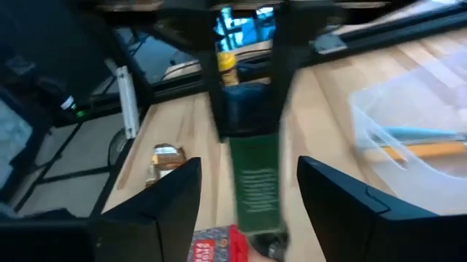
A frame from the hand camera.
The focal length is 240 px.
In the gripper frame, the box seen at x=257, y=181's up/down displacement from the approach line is 0.014 m down.
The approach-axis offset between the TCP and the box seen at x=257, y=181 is 0.011 m.
